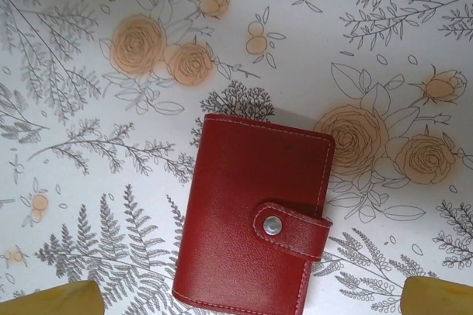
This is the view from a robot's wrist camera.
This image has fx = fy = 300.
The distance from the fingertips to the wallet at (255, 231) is 6.2 centimeters.
